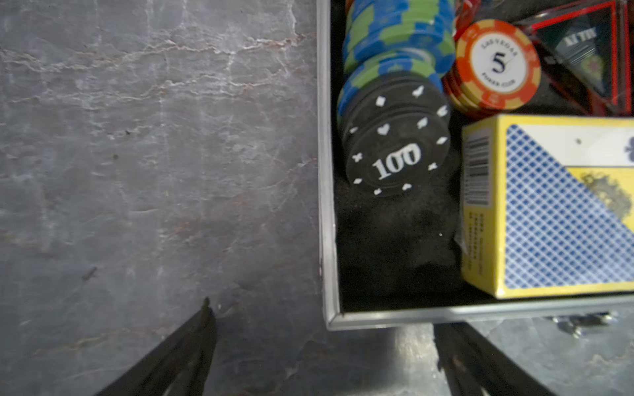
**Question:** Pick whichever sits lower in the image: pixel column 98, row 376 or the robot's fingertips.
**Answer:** pixel column 98, row 376

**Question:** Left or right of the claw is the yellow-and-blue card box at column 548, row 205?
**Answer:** right

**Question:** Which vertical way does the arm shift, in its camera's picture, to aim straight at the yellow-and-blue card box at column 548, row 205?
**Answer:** up

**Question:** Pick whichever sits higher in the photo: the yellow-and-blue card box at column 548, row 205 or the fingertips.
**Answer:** the yellow-and-blue card box at column 548, row 205

